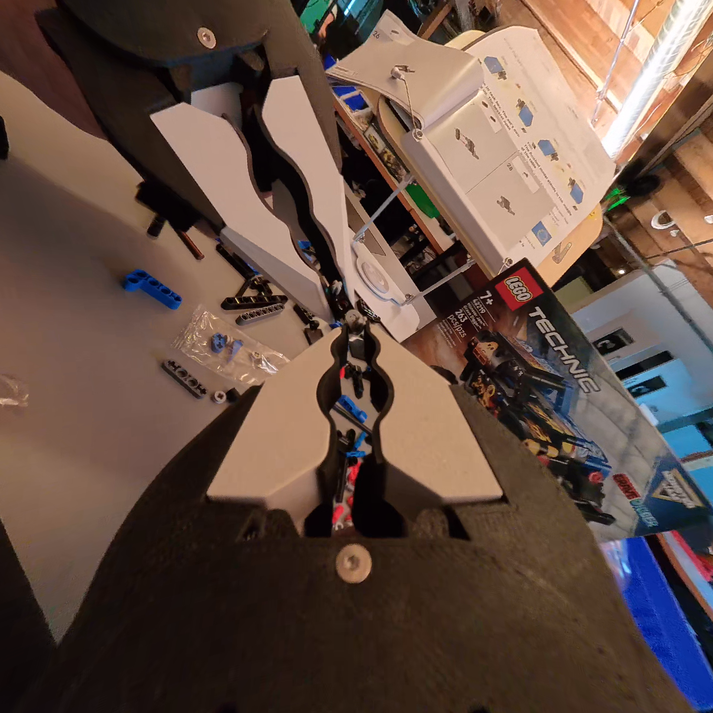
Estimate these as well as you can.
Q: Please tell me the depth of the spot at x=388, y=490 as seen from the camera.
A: I'd estimate 7.3 centimeters.
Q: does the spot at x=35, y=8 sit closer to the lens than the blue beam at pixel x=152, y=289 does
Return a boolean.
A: true
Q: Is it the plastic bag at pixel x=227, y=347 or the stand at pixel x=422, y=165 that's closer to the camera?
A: The plastic bag is closer.
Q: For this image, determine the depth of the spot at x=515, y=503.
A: 6.2 centimeters or so.
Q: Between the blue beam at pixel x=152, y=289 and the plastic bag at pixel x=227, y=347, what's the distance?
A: About 5.9 centimeters, straight-line.
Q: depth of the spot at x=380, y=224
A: It's about 227.3 centimeters away.
